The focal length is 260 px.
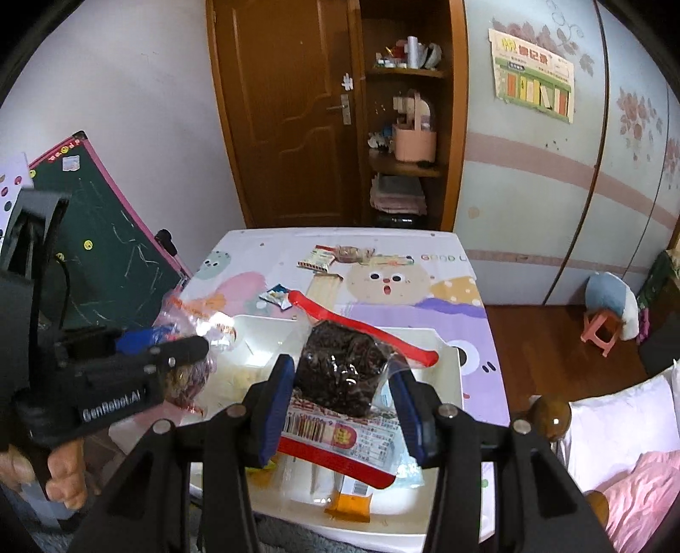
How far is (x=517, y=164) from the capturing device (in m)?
0.761

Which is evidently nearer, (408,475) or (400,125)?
(408,475)

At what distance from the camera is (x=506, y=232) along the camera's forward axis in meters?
0.981

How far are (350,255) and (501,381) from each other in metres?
0.390

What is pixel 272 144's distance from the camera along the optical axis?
1.414 m

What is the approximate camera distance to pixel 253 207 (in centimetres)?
175.1

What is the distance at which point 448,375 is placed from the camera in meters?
0.295

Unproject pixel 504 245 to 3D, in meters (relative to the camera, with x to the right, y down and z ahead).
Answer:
(0.765, -0.223, 1.026)

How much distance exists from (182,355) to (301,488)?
0.770 ft

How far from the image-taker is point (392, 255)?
1.895ft

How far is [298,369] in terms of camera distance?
11.5 cm

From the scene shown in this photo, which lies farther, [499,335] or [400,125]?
[499,335]

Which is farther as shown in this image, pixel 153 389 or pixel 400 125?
pixel 400 125

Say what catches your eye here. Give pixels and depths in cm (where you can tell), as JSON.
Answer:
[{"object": "wooden bedpost knob", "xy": [551, 417]}, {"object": "tray", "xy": [446, 383], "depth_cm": 29.6}]

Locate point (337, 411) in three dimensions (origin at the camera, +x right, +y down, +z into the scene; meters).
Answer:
(-0.001, 0.055, 0.112)

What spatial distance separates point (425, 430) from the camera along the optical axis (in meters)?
0.071

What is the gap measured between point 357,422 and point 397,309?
0.358 metres

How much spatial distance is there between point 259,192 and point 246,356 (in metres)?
1.564
